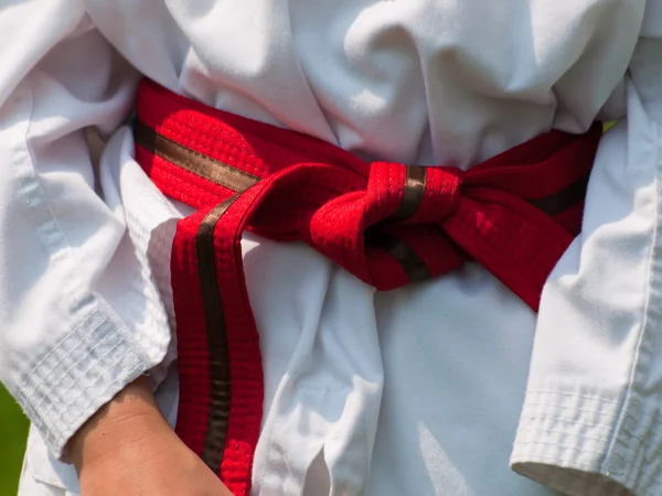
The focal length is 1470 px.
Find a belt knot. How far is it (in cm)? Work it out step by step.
Location: (412, 193)
Edges: (365, 196), (460, 190)
Apparent size = sqrt((460 - 365)**2 + (196 - 190)**2) = 95 px
True size ~ 4.8 cm
Depth = focal length * true size / apparent size = 1470 * 4.8 / 95 = 74.3 cm
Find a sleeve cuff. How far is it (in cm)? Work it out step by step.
Location: (79, 377)
Edges: (35, 427), (125, 329)
Apparent size = sqrt((125 - 35)**2 + (427 - 329)**2) = 133 px
True size ~ 6.8 cm
Depth = focal length * true size / apparent size = 1470 * 6.8 / 133 = 75.2 cm
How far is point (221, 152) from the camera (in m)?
0.78
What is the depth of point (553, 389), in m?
0.71
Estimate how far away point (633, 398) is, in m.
0.71
